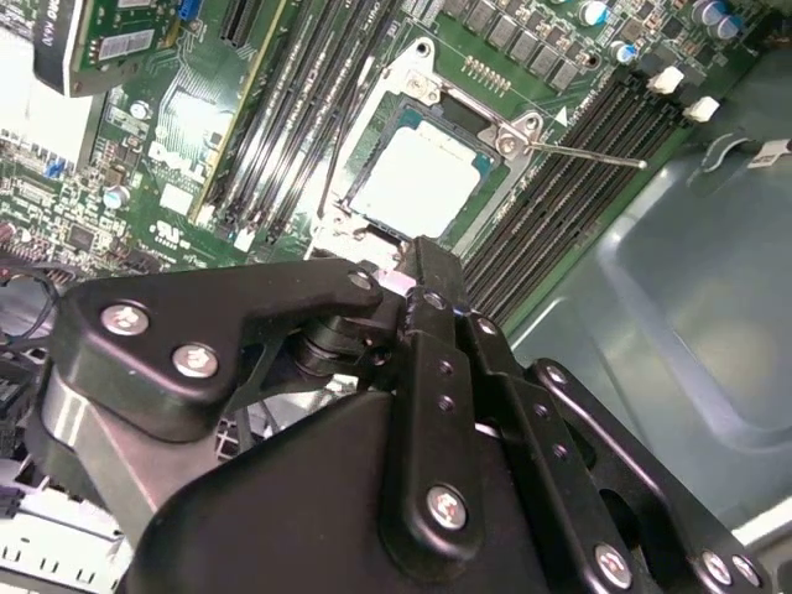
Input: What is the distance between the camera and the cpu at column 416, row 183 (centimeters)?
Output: around 22.0 centimeters
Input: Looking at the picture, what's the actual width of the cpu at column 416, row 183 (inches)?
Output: around 1.7 inches
